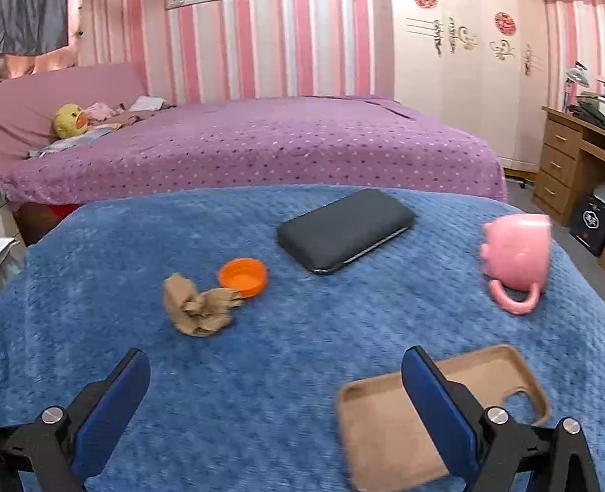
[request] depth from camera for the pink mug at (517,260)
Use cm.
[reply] Around 23.4 cm.
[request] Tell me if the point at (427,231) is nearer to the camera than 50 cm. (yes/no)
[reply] Yes.
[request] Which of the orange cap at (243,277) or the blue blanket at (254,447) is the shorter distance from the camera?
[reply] The blue blanket, by the look of it.
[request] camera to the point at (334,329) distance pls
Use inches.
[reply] 8.8 in or so.
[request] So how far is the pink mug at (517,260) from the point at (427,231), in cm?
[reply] Looks like 11.9 cm.
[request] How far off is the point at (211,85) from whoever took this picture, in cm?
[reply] The point at (211,85) sits about 250.2 cm away.
